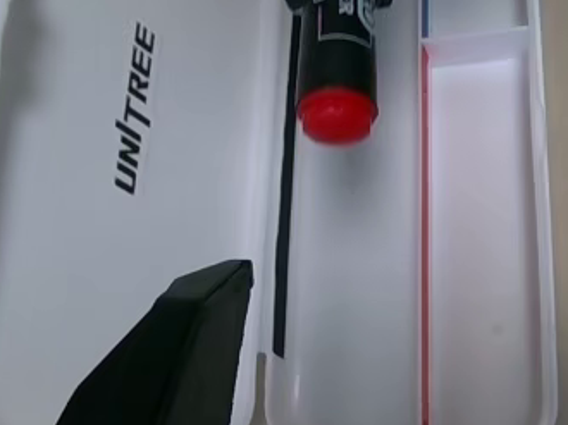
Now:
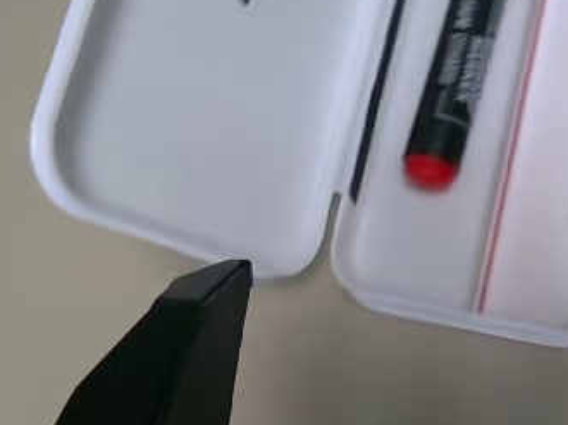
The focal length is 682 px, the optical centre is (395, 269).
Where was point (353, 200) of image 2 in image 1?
[280, 356]
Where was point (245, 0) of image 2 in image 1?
[129, 190]
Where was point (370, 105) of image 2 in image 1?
[279, 257]
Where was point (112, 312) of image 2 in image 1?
out of view
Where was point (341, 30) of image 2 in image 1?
[236, 190]
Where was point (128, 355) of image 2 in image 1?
on the gripper
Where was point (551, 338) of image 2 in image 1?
out of view
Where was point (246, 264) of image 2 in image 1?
on the gripper
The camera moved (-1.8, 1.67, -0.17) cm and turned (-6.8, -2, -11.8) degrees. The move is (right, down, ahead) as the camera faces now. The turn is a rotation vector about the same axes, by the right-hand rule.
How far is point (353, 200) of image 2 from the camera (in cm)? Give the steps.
Match in image 1: (280, 356)
Lens distortion: small
Corrected for the turn = (280, 356) rotated by (6.8, 2, 11.8) degrees = (298, 252)
Shift in x = 298 − 353 = -55 px
Pixels from centre = 298 − 395 = -97 px
Depth = (focal length × move right − pixels from centre × move ahead) ÷ shift = (682 × (-1.8) − (-97) × (-0.17)) ÷ (-55) = (-1227.6 − 16.49) ÷ (-55) = -1244.09 ÷ (-55) = 22.6 cm
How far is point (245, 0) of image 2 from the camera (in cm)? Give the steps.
Match in image 1: (129, 190)
Lens distortion: small
Corrected for the turn = (129, 190) rotated by (6.8, 2, 11.8) degrees = (180, 57)
Shift in x = 180 − 245 = -65 px
Pixels from centre = 180 − 395 = -215 px
Depth = (focal length × move right − pixels from centre × move ahead) ÷ shift = (682 × (-1.8) − (-215) × (-0.17)) ÷ (-65) = (-1227.6 − 36.55) ÷ (-65) = -1264.15 ÷ (-65) = 19.4 cm
